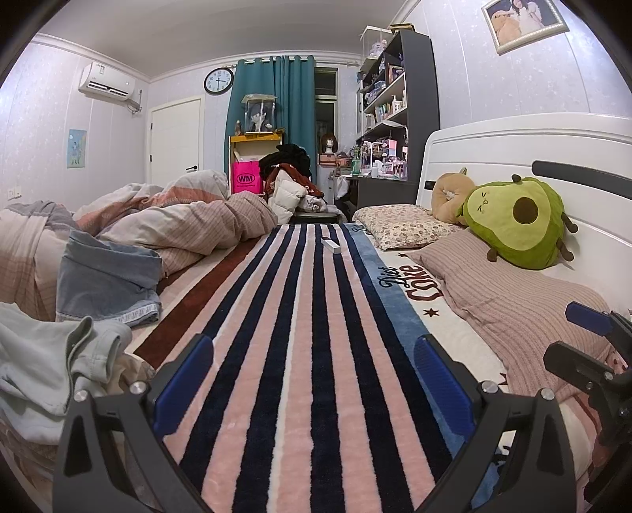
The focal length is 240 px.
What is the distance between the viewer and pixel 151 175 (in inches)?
107.84

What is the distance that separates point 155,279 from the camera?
1.751ft

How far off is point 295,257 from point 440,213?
0.684m

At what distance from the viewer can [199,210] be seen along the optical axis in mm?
730

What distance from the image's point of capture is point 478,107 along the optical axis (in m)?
0.873

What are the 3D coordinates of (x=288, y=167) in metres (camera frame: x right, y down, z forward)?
(-0.214, -0.853, 1.967)

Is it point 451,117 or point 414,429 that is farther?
point 451,117

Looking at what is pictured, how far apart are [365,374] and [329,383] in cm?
5.6

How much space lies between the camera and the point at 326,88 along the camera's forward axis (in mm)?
2578

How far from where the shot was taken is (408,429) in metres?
0.227

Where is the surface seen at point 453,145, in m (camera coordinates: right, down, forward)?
(0.741, -0.640, 1.015)

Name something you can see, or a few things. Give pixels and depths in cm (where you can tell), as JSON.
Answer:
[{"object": "small white box", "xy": [330, 245], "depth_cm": 92.4}, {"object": "striped blanket", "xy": [300, 315], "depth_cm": 49.0}, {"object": "rumpled striped duvet", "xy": [177, 220], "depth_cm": 65.9}, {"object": "white headboard", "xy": [513, 154]}, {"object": "avocado plush", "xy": [518, 220], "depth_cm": 48.5}, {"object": "pale light-blue garment", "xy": [51, 362]}]

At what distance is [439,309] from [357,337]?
0.214 metres

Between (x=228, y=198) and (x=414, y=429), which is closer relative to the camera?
(x=414, y=429)

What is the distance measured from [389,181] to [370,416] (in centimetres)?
144.0

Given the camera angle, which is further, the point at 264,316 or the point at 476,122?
the point at 476,122

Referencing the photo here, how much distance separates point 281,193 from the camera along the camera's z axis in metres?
1.935

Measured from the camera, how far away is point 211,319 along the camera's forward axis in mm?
460
